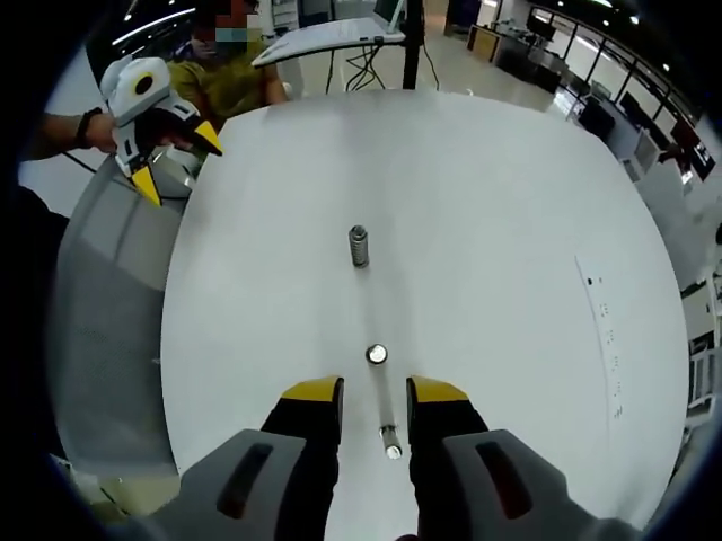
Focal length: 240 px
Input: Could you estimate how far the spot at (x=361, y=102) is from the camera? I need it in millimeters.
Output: Around 386 millimeters.
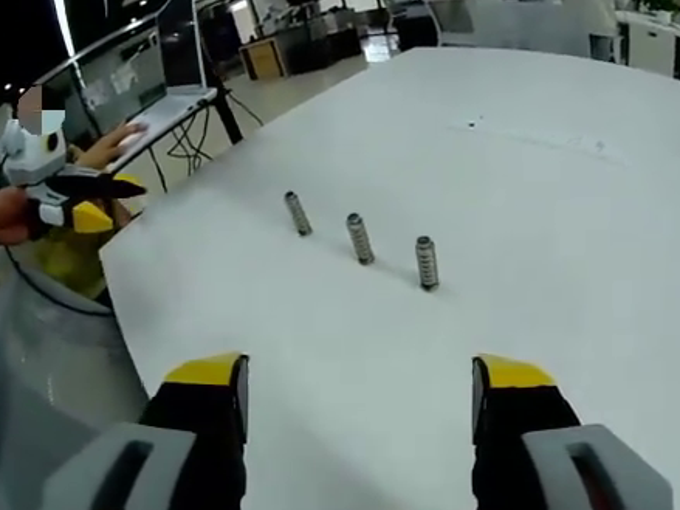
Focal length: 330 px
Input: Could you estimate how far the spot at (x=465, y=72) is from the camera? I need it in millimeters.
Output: Around 698 millimeters.
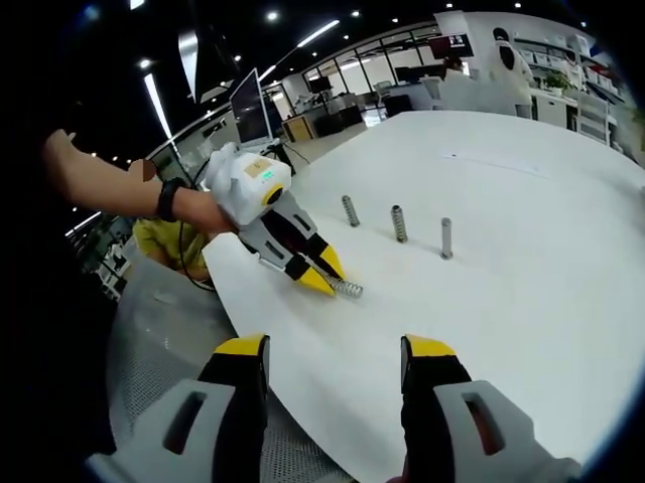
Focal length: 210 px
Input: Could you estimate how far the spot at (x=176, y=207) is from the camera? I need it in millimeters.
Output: Around 225 millimeters.
